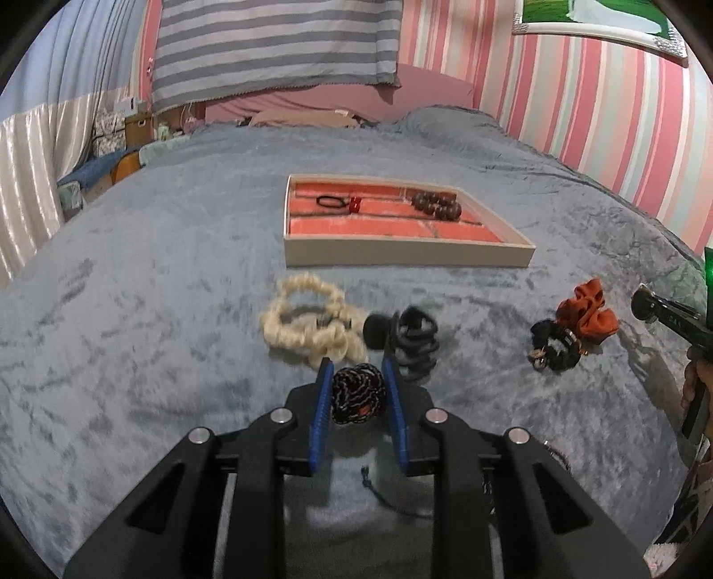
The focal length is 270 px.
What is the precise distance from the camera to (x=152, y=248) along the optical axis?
0.276 meters

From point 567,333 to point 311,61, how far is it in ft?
6.510

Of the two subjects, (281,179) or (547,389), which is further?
(281,179)

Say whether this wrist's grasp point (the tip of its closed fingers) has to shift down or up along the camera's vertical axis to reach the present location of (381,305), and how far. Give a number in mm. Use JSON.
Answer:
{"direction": "up", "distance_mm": 23}

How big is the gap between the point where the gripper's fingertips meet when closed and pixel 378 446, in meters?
0.060

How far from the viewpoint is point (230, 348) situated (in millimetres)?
187

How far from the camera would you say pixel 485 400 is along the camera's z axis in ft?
0.573

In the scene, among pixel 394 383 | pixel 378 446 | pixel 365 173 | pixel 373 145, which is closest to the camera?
pixel 394 383

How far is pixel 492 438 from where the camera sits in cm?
6.5

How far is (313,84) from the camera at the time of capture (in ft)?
4.729

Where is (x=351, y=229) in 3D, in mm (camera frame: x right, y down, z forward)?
(-7, -83, 355)

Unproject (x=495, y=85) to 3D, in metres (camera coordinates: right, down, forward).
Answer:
(1.026, -1.533, 1.411)

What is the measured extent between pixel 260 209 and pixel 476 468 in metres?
0.410

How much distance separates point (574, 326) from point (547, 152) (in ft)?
5.033

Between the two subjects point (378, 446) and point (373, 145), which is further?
point (373, 145)

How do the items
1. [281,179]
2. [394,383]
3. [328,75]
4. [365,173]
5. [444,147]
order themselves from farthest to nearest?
[328,75], [444,147], [365,173], [281,179], [394,383]

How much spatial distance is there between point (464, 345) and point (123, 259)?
39.4cm

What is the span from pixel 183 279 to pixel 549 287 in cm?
44.9

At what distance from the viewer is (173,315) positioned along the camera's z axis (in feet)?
0.660

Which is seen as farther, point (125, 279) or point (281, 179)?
point (281, 179)

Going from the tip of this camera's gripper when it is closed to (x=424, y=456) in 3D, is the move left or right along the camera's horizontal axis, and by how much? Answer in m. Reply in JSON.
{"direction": "right", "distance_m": 0.018}

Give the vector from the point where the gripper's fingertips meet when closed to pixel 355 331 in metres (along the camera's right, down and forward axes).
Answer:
(-0.001, -0.006, 0.071)

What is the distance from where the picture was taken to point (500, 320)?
242 millimetres

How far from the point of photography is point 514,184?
705 millimetres

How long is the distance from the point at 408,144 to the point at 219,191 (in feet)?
3.227

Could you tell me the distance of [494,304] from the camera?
0.261 metres

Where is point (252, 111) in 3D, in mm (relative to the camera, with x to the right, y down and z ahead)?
(-707, -1219, 1461)
